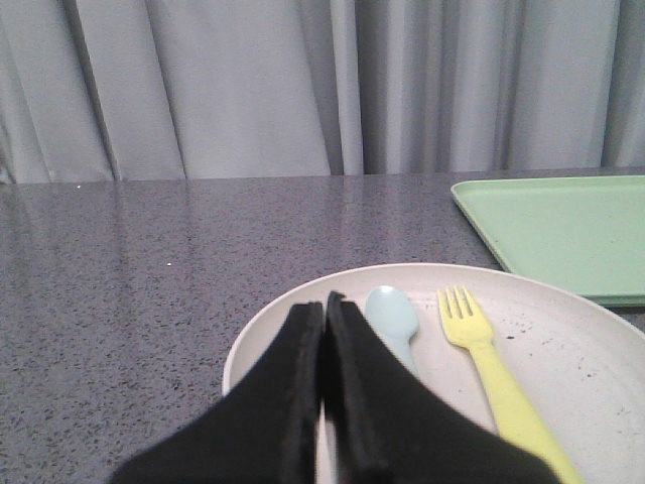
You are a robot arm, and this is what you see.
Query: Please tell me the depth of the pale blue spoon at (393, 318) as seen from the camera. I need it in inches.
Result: 11.6 in
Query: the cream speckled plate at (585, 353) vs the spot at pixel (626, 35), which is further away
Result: the spot at pixel (626, 35)
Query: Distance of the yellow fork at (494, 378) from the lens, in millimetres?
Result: 241 mm
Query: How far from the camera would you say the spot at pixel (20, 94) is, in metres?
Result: 0.630 m
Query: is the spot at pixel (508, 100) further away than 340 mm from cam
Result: yes
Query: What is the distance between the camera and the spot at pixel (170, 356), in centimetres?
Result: 28.3 cm
